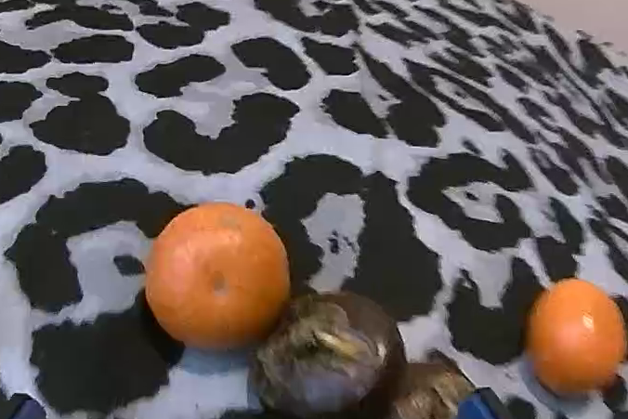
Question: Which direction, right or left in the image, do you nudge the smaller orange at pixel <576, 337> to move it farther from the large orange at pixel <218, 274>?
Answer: Right

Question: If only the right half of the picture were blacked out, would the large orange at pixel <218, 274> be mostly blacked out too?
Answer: No

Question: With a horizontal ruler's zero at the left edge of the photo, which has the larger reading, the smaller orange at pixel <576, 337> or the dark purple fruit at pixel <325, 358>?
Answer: The smaller orange

